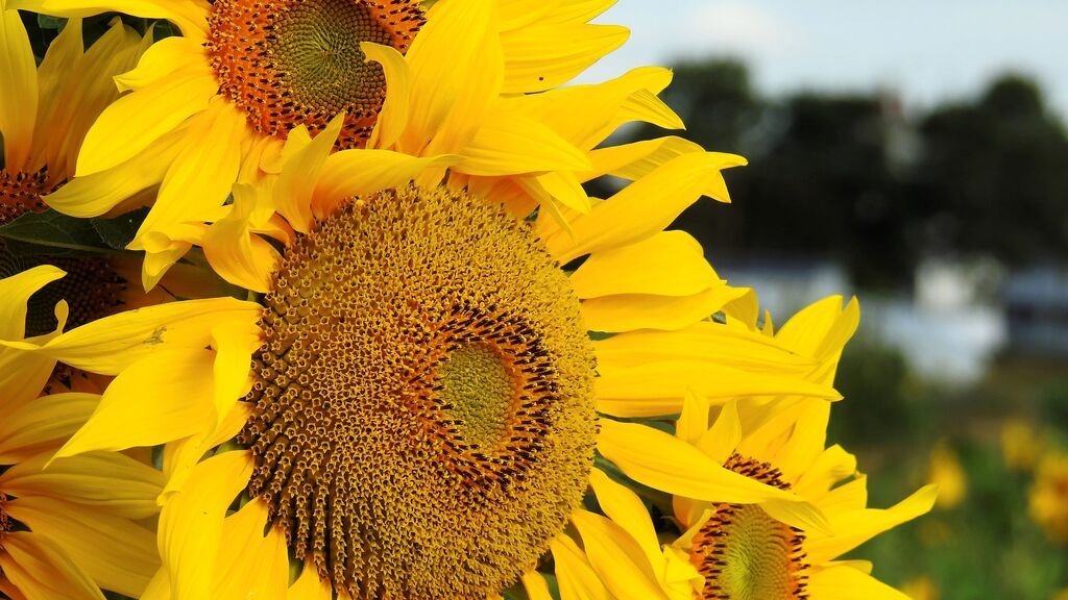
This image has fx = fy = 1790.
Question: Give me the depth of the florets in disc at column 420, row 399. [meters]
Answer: 0.594 m

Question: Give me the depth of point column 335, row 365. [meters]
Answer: 0.584 m

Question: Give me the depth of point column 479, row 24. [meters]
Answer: 0.596 m

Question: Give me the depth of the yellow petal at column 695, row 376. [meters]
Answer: 0.656 m

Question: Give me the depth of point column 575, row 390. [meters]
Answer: 0.636 m

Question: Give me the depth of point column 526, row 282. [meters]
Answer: 0.628 m

